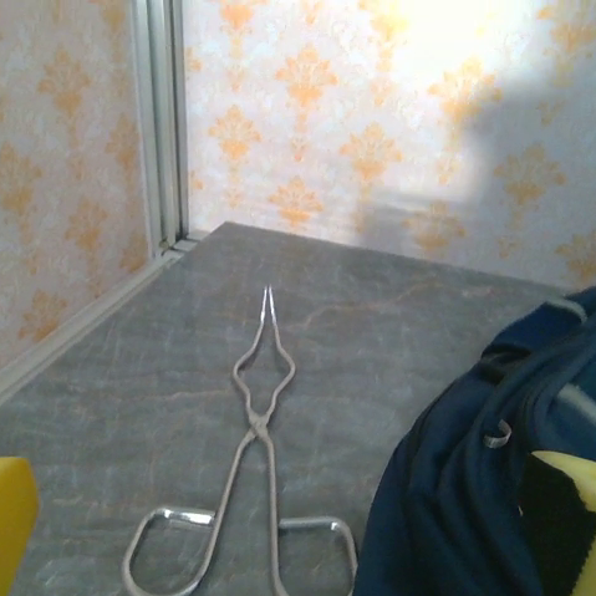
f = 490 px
Operator: Do we move right or left to line up with the backpack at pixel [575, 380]?
Robot: Right
Operator: What is the remaining forward travel for the fingers to reach the backpack?
Robot: Approximately 9.4 centimeters
